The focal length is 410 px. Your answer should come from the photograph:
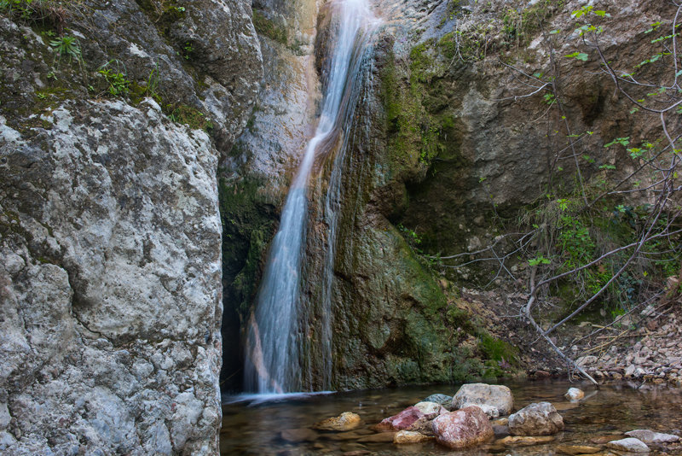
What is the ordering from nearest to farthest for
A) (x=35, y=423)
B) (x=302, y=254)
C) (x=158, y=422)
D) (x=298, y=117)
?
(x=35, y=423), (x=158, y=422), (x=302, y=254), (x=298, y=117)

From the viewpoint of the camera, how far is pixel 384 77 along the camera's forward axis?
642 cm

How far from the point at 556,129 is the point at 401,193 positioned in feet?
8.73

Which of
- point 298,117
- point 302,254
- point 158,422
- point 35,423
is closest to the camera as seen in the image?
point 35,423

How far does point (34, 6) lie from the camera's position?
7.58 feet

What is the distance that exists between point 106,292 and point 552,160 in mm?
6366

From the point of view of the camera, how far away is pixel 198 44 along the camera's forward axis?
11.7 feet

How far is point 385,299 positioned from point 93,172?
3.82 meters

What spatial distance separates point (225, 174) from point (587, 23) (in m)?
5.76

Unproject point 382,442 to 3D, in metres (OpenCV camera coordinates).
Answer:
(0.30, 1.55, 2.96)

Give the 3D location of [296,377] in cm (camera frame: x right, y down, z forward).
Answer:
(-56, 189, 517)

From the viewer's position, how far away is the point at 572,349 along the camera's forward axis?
5301mm

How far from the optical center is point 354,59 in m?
7.47

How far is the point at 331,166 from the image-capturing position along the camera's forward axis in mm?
6121

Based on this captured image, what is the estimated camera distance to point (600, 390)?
13.1 ft

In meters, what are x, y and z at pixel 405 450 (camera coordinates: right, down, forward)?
(0.44, 1.50, 2.77)

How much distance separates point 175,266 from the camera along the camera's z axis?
236cm

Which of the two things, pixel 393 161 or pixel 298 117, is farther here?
pixel 298 117

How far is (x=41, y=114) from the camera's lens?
2.07m

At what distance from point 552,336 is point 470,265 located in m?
1.58

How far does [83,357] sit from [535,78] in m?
6.44
